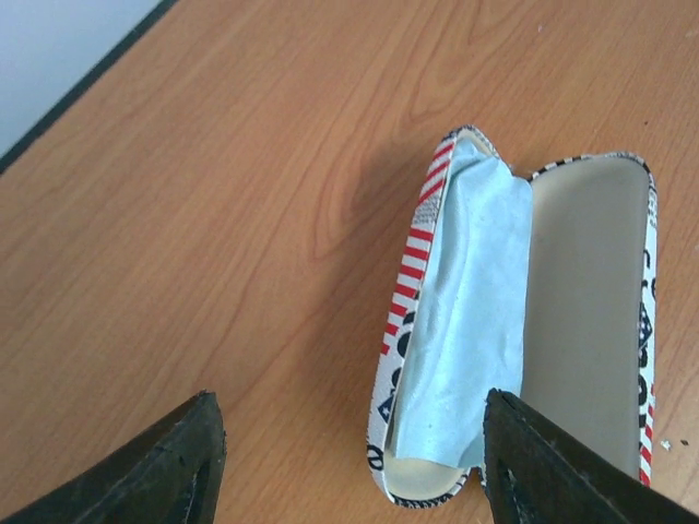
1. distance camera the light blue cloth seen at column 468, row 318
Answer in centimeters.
18.9 centimeters.
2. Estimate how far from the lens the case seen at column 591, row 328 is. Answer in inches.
6.7 inches.
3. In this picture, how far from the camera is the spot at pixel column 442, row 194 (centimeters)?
17.7 centimeters.
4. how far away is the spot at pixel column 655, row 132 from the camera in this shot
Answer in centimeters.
23.2 centimeters.
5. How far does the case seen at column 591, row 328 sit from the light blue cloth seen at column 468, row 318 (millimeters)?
49 millimeters.
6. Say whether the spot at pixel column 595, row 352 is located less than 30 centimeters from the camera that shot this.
Yes.
